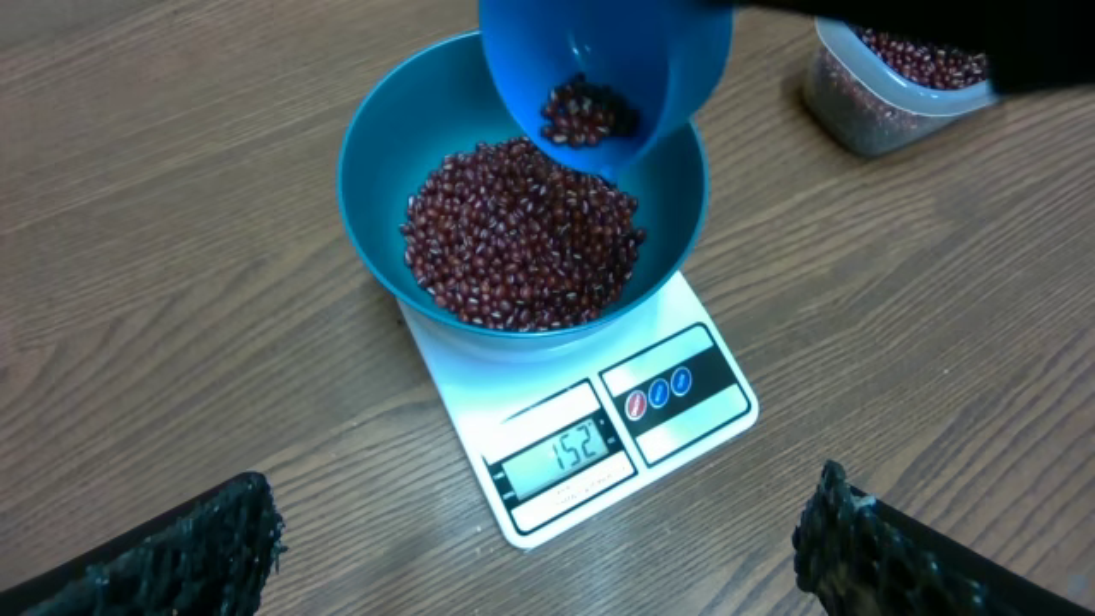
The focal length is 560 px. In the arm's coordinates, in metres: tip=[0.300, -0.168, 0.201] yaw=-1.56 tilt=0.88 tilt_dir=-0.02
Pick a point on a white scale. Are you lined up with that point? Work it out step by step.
White scale: pixel (587, 413)
Going straight down, the gripper lands at: (528, 541)
Offset right in the picture ~ 0.030 m
Offset up in the picture ~ 0.062 m
Picture right, in the arm's axes = (cos(yaw), sin(yaw)) = (cos(-1.56), sin(-1.56)) = (0.011, -1.000)
Picture up, in the arm's axes = (-sin(yaw), cos(yaw)) = (1.000, 0.011)
Move = offset right * picture right + offset up * picture up = 0.030 * (0.011, -1.000) + 0.062 * (1.000, 0.011) = (0.062, -0.029) m
New position = tip + move = (0.300, -0.168) + (0.062, -0.029) = (0.362, -0.197) m
Distance to move = sqrt(0.062**2 + (-0.029)**2) = 0.068 m
Lined up (within 0.02 m)? 0.068 >= 0.02, so no
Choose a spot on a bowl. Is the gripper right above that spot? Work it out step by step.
Bowl: pixel (432, 110)
Going straight down, the gripper lands at: (528, 541)
Offset right in the picture ~ -0.057 m
Offset up in the picture ~ 0.208 m
Picture right, in the arm's axes = (cos(yaw), sin(yaw)) = (cos(-1.56), sin(-1.56)) = (0.011, -1.000)
Picture up, in the arm's axes = (-sin(yaw), cos(yaw)) = (1.000, 0.011)
Move = offset right * picture right + offset up * picture up = -0.057 * (0.011, -1.000) + 0.208 * (1.000, 0.011) = (0.207, 0.059) m
New position = tip + move = (0.300, -0.168) + (0.207, 0.059) = (0.507, -0.109) m
Distance to move = sqrt(0.207**2 + 0.059**2) = 0.215 m
Lined up (within 0.02 m)? 0.215 >= 0.02, so no
